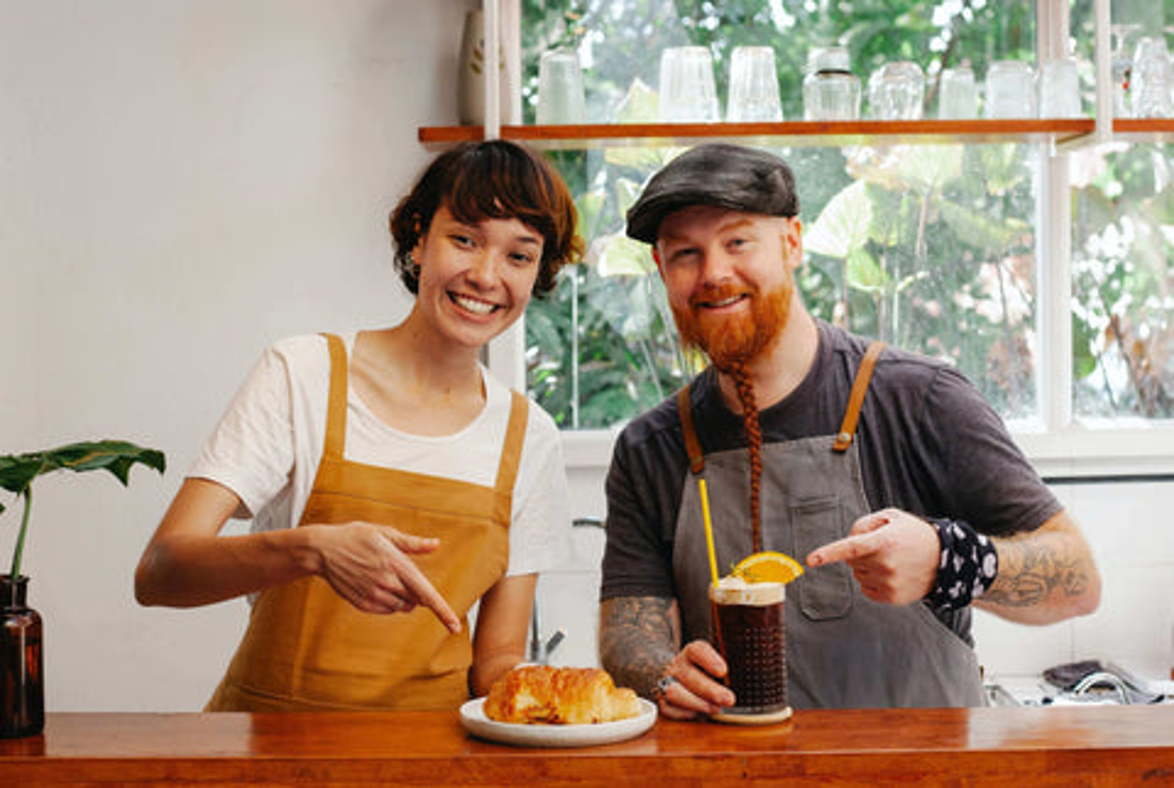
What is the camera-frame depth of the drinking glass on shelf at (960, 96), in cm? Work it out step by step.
Edge pixels: (958, 66), (958, 119)
Physical span across the line of sight ≈ 12.2 cm
Span in pixels = 119 − 66 = 53 px
Focal length ≈ 1310 px
Depth = focal length × physical span / span in pixels = 1310 × 12.2 / 53 = 301.5 cm
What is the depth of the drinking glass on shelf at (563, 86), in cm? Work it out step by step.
Edge pixels: (561, 48), (561, 124)
Physical span across the line of sight ≈ 17.1 cm
Span in pixels = 124 − 48 = 76 px
Depth = focal length × physical span / span in pixels = 1310 × 17.1 / 76 = 294.8 cm
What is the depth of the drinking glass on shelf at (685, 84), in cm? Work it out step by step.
Edge pixels: (688, 46), (688, 123)
Physical span across the line of sight ≈ 17.4 cm
Span in pixels = 123 − 46 = 77 px
Depth = focal length × physical span / span in pixels = 1310 × 17.4 / 77 = 296.0 cm
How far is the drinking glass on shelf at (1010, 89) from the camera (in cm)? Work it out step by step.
Edge pixels: (1010, 60), (1010, 119)
Physical span across the line of sight ≈ 13.3 cm
Span in pixels = 119 − 60 = 59 px
Depth = focal length × physical span / span in pixels = 1310 × 13.3 / 59 = 295.3 cm
